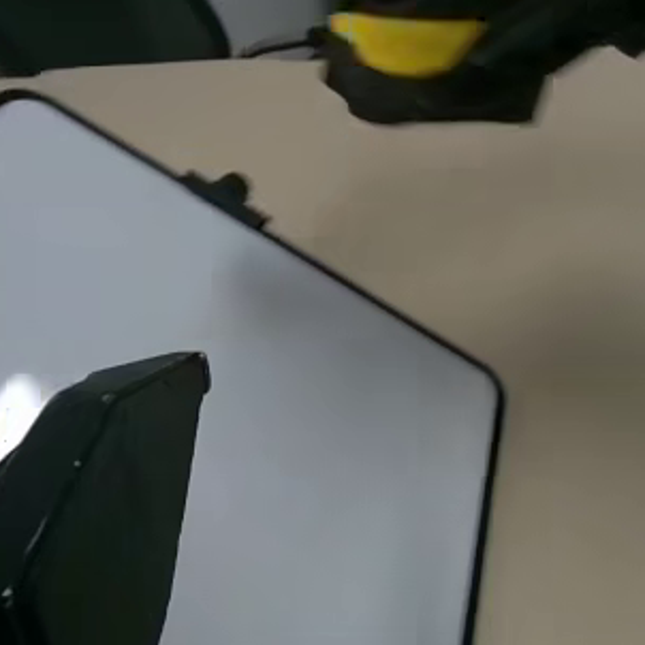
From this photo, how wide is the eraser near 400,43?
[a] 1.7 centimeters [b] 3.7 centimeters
a
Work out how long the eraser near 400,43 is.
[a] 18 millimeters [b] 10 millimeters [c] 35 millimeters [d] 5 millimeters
c
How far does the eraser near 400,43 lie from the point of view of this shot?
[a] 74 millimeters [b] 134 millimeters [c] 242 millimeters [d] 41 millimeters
c
